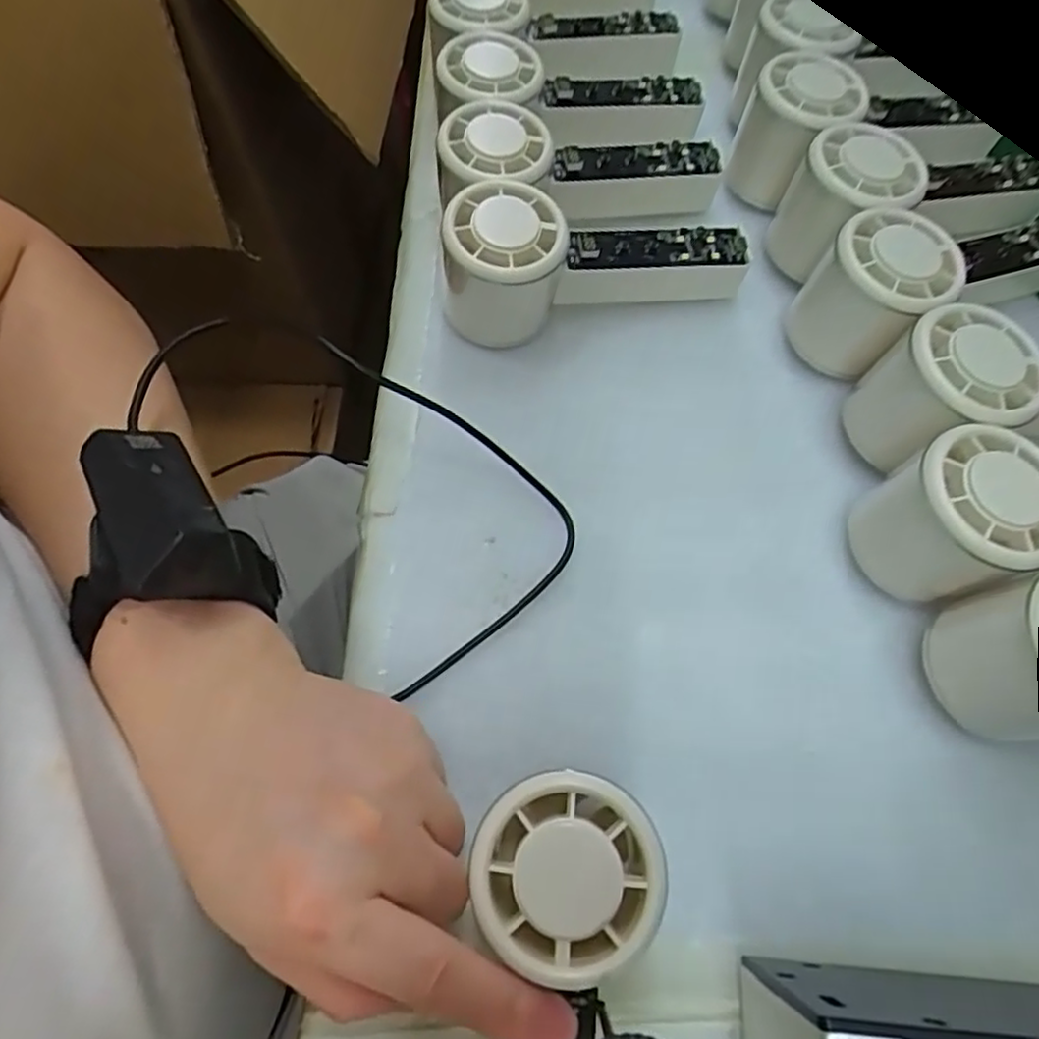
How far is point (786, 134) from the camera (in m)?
0.34
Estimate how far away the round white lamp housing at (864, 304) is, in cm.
32.5
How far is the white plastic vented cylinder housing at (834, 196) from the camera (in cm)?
34.0
